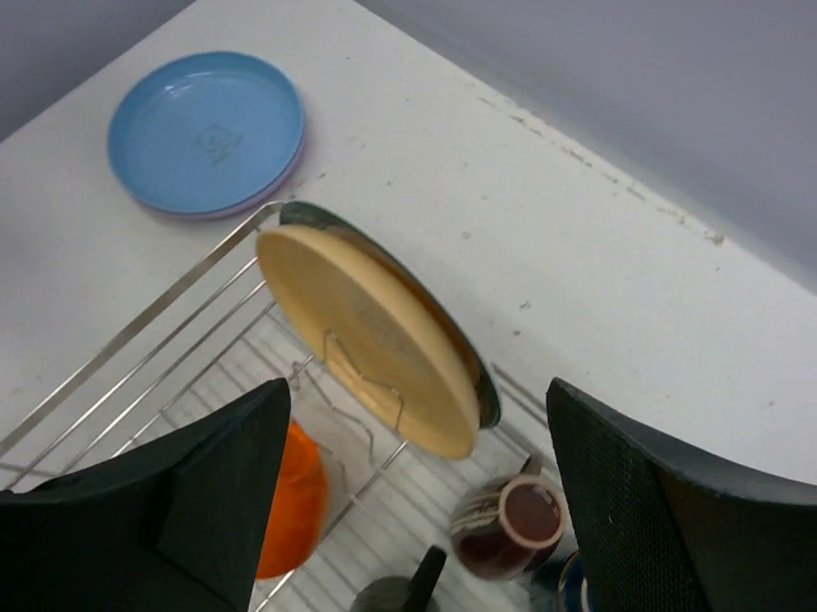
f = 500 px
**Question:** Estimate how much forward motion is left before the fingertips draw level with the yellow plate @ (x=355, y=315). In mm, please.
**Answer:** 141 mm

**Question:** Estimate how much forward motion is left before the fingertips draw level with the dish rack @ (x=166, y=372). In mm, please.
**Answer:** 162 mm

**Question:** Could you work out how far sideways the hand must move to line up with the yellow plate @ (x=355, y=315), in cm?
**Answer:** left by 4.3 cm

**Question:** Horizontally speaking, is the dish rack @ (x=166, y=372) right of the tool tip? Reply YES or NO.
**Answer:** NO

